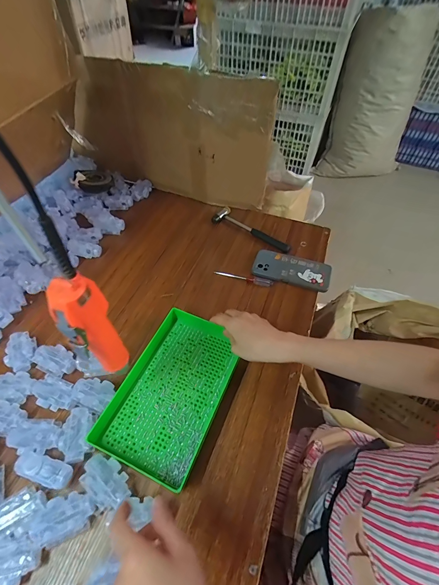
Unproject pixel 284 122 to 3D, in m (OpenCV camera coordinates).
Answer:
(0.395, -1.026, 1.741)

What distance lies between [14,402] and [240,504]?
366 mm

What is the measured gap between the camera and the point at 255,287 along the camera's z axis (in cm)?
60.0

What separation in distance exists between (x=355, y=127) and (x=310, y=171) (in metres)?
0.382

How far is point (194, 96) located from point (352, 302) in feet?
1.959

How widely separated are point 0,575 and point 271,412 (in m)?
0.372

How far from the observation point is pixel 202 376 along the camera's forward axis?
0.473 meters

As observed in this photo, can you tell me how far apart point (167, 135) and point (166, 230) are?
0.217 metres

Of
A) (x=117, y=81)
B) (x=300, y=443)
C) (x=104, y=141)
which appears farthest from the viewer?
(x=104, y=141)

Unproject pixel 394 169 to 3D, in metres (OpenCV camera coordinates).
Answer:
(1.188, -0.834, 1.954)

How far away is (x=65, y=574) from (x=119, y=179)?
79.8 centimetres

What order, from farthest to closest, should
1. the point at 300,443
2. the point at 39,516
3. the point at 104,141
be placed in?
the point at 104,141 > the point at 300,443 > the point at 39,516

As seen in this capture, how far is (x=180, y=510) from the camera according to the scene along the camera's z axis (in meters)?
0.372

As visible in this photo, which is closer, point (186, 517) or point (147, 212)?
point (186, 517)

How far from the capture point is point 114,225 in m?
0.683

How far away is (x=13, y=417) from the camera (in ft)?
1.381

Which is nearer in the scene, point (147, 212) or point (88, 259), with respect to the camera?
point (88, 259)

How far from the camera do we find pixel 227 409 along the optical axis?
1.488 feet

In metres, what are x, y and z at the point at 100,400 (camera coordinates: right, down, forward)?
(-0.181, 0.164, 0.437)

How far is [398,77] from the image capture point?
1407 mm

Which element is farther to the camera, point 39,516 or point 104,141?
point 104,141

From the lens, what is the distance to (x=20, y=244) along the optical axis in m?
0.615

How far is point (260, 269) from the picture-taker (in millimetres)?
622
